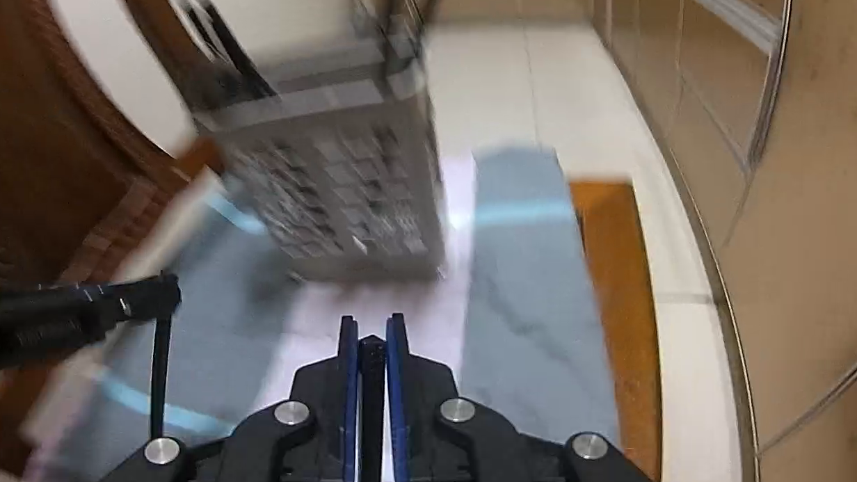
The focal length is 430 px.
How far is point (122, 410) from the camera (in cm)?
28.4
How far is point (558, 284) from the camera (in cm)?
28.3
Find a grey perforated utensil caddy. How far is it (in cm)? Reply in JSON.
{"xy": [336, 159], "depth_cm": 27.3}
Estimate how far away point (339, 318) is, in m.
0.32
